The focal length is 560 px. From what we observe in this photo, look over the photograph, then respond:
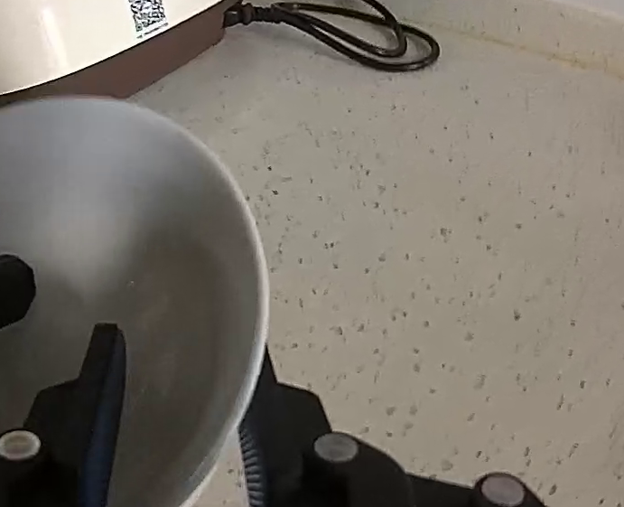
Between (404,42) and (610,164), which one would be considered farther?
(404,42)

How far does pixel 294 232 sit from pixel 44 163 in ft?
0.43

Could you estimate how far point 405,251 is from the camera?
23.4cm

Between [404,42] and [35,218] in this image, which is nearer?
[35,218]

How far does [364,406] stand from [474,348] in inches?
1.87

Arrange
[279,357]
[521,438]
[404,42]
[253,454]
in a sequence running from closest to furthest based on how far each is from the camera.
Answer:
[253,454] < [521,438] < [279,357] < [404,42]

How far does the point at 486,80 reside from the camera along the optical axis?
1.113ft

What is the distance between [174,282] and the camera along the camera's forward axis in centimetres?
12.6

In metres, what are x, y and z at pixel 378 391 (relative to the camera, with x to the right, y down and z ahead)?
(0.024, 0.047, 0.186)

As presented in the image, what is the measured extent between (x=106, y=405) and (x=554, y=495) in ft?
0.47

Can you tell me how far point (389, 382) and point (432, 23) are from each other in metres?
0.32

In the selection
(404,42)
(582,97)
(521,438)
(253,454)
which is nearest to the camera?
(253,454)

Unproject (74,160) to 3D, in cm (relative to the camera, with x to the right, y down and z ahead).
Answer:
(-5.9, -2.3, 12.9)

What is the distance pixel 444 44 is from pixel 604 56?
12.2 cm

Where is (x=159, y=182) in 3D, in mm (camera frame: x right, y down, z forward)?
(-35, -17, 124)

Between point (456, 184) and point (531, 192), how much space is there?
1.53 inches

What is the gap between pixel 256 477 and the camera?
8.0 cm

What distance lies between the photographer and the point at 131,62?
308mm

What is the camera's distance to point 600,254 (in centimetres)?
22.8

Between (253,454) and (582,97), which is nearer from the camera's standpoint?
(253,454)

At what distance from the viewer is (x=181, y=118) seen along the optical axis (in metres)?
0.32

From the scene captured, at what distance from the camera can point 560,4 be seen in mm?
342

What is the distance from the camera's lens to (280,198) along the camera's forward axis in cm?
26.2
